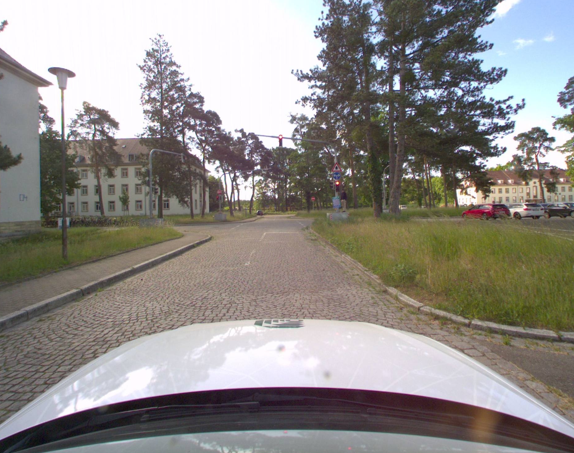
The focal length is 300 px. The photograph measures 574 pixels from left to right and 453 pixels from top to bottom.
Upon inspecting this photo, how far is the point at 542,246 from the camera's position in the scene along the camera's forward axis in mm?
5727

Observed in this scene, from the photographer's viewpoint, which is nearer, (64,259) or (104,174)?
(64,259)

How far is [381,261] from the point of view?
747 cm

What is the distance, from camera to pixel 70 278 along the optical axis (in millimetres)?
6647

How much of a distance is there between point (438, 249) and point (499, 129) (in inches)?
758

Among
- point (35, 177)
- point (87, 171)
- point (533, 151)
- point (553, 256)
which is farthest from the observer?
point (533, 151)

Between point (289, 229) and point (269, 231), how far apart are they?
2168mm

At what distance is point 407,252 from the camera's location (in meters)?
7.35

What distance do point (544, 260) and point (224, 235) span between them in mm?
16578

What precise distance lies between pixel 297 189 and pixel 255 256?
4244 cm

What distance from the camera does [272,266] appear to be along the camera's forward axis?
7.94 meters

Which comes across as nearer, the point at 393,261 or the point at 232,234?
the point at 393,261

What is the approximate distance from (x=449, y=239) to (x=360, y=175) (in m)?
37.9

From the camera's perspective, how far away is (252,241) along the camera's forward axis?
14.2 m

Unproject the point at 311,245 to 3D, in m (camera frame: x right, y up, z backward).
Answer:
(1.03, -0.80, -12.90)

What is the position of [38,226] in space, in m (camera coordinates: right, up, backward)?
(-19.42, 0.03, -22.57)

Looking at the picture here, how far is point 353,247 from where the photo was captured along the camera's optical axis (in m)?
9.85

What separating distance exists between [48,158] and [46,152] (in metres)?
0.70

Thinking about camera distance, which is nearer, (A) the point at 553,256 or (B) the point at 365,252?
(A) the point at 553,256

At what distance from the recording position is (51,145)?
34.1 meters

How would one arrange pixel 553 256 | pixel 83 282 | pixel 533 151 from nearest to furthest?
pixel 553 256 → pixel 83 282 → pixel 533 151

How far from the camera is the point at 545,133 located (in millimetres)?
79704

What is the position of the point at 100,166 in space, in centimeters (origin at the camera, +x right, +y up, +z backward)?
(-3975, 1261, -6146)
